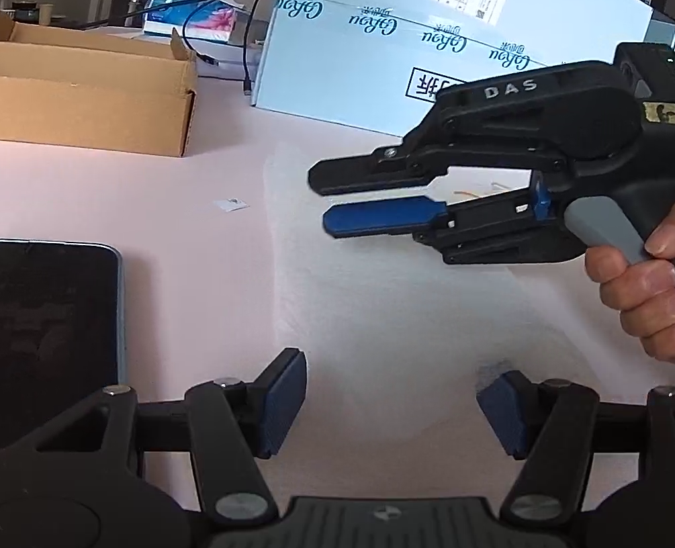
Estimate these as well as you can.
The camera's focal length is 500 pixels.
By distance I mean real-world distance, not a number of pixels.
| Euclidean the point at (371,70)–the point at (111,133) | 33 cm |
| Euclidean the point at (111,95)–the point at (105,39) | 33 cm |
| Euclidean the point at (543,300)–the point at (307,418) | 19 cm |
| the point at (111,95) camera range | 32 cm |
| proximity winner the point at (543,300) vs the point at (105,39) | the point at (543,300) |
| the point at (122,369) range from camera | 15 cm |
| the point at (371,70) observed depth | 55 cm |
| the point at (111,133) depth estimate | 33 cm |
